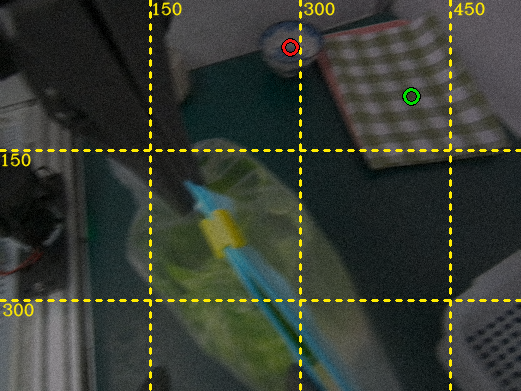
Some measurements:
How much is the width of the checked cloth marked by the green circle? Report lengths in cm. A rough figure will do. 24 centimeters.
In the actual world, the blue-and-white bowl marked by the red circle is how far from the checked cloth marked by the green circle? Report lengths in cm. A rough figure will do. 25 centimeters.
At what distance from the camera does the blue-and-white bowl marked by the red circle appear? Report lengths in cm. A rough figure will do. 59 centimeters.
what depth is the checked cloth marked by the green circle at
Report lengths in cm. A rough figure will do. 54 centimeters.
